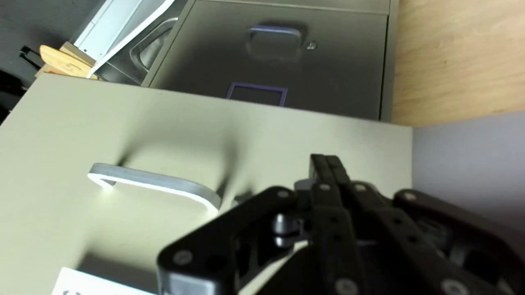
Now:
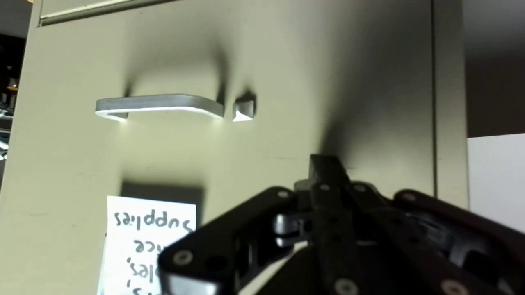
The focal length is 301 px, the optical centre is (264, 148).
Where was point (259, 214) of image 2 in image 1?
on the gripper
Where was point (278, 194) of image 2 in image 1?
on the gripper
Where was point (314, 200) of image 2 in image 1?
on the gripper
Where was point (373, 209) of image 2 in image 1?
on the gripper
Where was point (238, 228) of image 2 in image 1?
on the gripper
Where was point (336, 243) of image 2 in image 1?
on the gripper
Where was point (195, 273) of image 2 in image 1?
on the gripper
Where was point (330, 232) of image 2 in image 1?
on the gripper
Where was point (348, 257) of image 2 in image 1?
on the gripper
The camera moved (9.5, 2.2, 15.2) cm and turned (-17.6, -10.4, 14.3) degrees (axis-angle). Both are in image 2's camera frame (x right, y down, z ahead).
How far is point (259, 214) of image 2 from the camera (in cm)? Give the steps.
Same point in image 1: it moves with the camera, so can't triangulate
Depth by eye ≈ 11.2 cm
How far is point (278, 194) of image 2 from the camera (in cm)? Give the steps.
Same point in image 1: it moves with the camera, so can't triangulate
Depth by eye ≈ 12.5 cm
